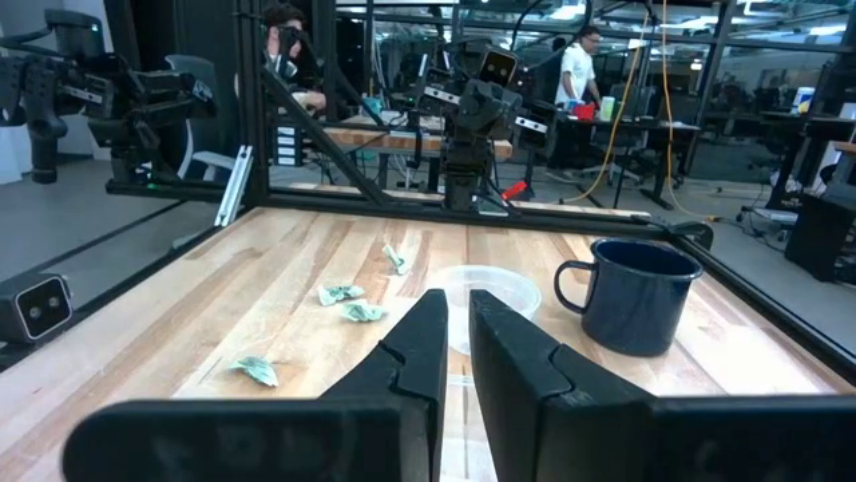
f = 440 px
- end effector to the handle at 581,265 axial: 31.9 cm.
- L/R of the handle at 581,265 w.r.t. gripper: Right.
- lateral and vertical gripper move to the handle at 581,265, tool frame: 15.0 cm right and 12.7 cm down.
